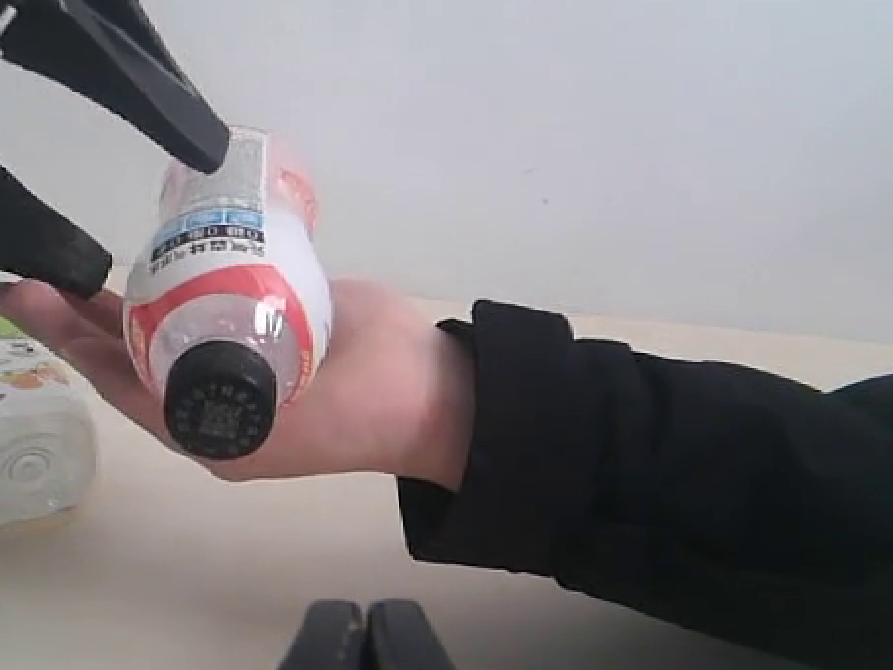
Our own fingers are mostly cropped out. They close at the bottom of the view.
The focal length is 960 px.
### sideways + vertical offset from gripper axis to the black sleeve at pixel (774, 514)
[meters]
Move 0.126 meters to the right and 0.061 meters down.

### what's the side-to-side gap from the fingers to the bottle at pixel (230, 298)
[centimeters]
From here, 2.9 centimeters to the left.

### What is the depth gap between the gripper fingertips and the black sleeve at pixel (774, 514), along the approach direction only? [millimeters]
158 millimeters ahead.

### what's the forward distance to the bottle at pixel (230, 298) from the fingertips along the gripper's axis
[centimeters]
About 12.4 centimeters.

